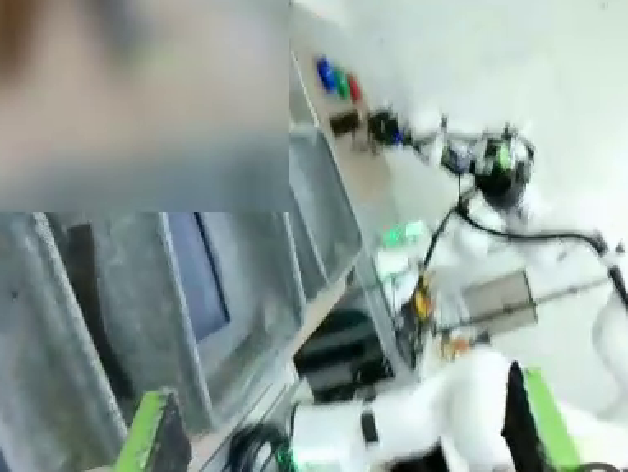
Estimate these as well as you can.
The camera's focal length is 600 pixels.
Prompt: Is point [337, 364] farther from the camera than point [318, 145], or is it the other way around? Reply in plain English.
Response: That's point [337, 364].

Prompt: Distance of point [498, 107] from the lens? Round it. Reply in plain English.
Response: It's about 343 cm away.

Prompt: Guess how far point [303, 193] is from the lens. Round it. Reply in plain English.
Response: Close to 102 cm.

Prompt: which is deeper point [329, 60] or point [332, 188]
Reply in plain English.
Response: The farther one is point [329, 60].

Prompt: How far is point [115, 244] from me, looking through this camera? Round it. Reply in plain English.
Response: Roughly 39 cm.

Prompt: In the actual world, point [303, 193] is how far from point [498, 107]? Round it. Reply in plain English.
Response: The distance is about 275 cm.

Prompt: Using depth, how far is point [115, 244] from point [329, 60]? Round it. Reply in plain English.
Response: Best guess: 229 cm.

